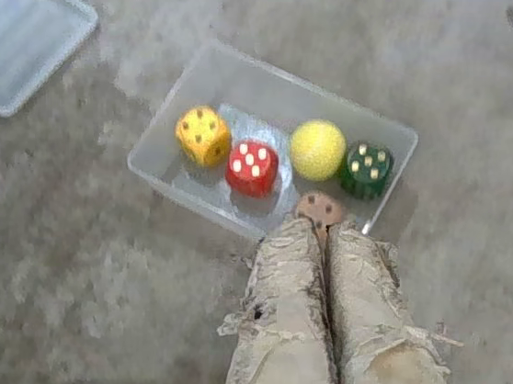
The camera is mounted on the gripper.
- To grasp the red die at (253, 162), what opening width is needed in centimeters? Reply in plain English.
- The red die at (253, 162) is roughly 5.4 centimeters across.
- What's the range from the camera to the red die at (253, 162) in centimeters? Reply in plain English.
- The red die at (253, 162) lies at roughly 64.1 centimeters from the camera.
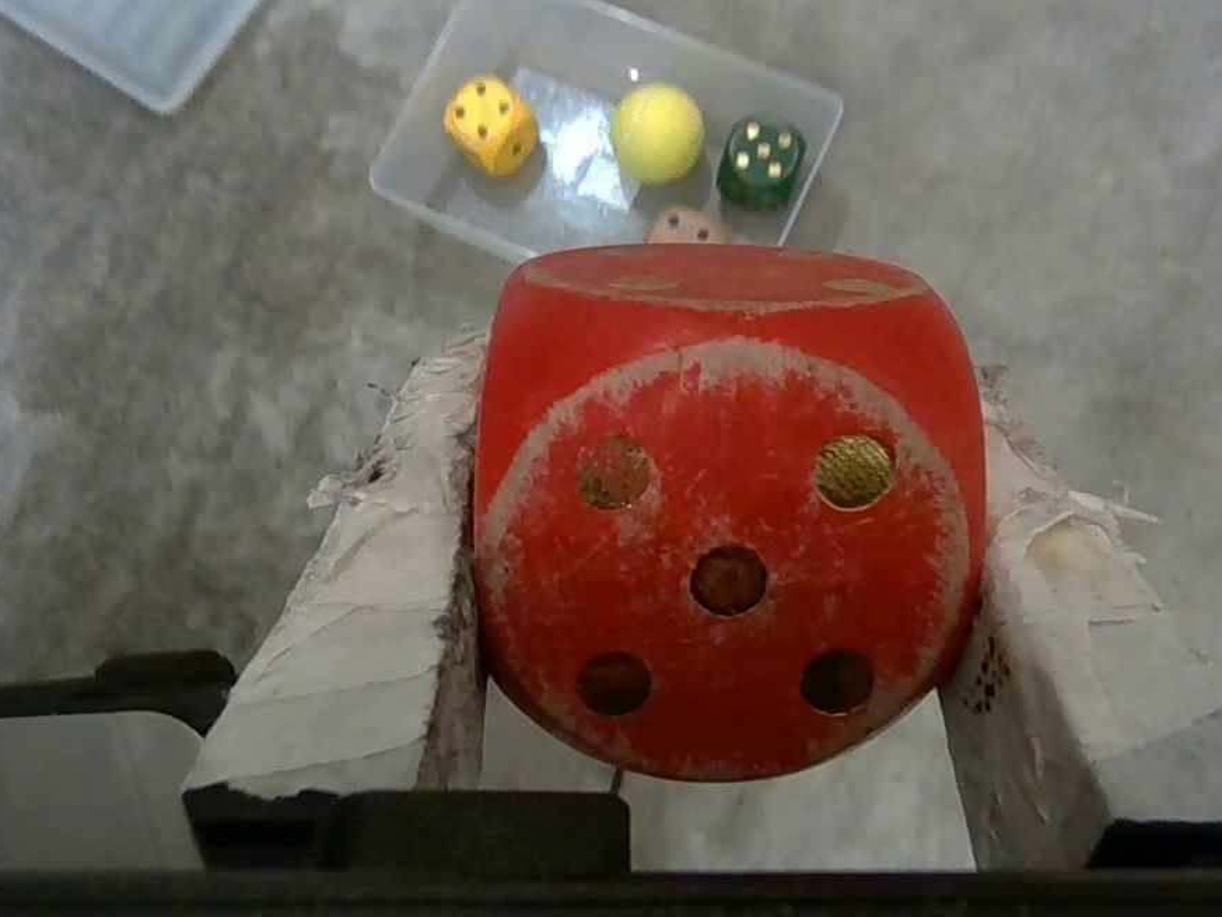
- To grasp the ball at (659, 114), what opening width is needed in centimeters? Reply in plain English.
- The ball at (659, 114) is roughly 6.1 centimeters across.
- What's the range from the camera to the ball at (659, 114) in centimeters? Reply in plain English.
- The ball at (659, 114) lies at roughly 59.0 centimeters from the camera.
